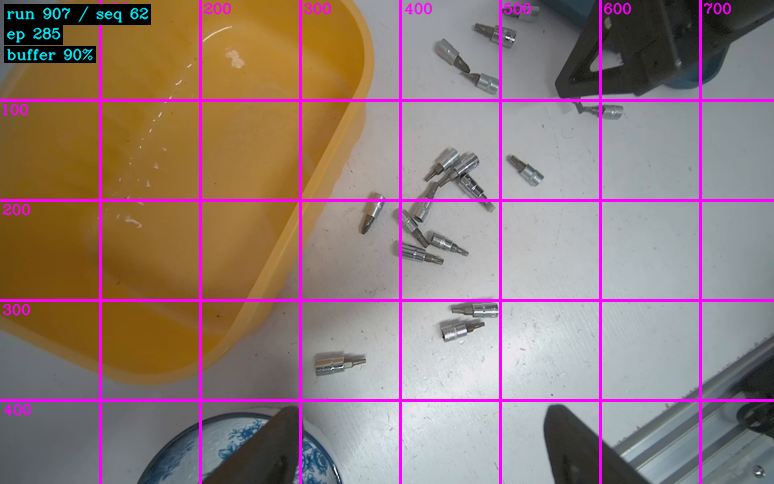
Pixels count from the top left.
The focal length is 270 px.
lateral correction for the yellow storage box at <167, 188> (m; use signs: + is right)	-0.181
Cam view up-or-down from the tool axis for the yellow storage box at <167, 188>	up
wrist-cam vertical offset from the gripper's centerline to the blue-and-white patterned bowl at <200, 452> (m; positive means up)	-0.095
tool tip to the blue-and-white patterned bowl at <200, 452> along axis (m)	0.036
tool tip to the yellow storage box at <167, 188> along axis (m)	0.146
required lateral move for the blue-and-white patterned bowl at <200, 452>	left
